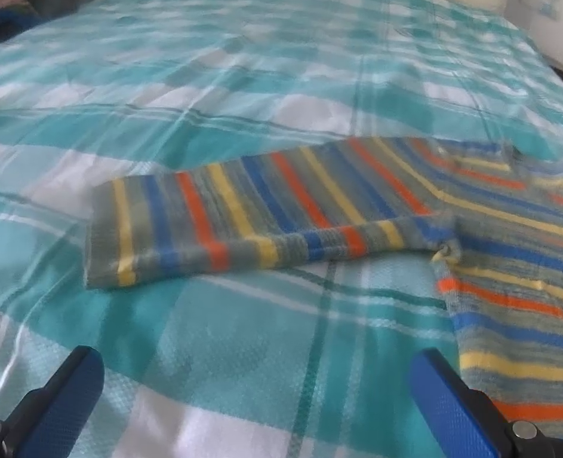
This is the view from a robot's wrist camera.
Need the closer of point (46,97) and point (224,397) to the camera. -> Point (224,397)
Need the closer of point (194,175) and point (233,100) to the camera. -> Point (194,175)
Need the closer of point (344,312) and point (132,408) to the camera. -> Point (132,408)
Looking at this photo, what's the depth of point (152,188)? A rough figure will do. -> ~265mm
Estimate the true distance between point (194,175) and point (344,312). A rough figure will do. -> ~157mm
